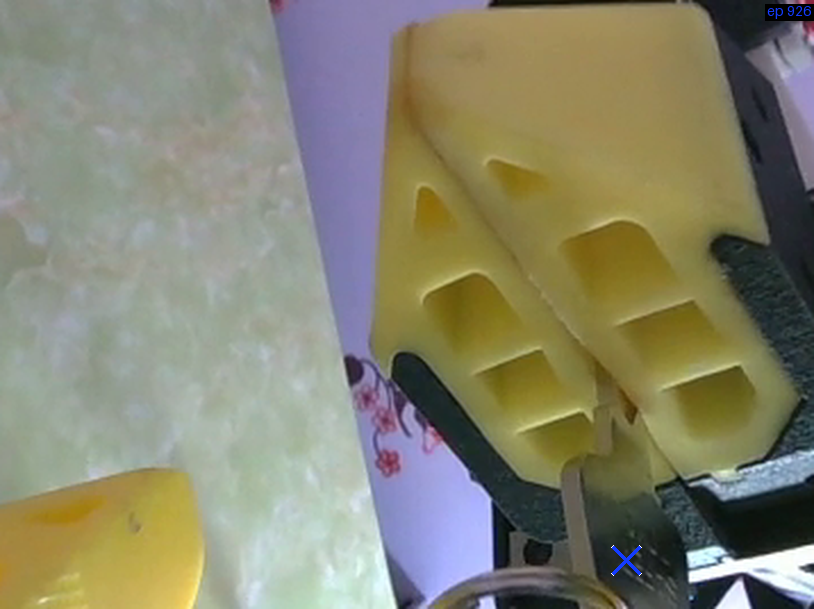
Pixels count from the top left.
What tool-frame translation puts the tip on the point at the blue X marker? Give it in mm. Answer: right 10 millimeters, then down 8 millimeters, then back 6 millimeters
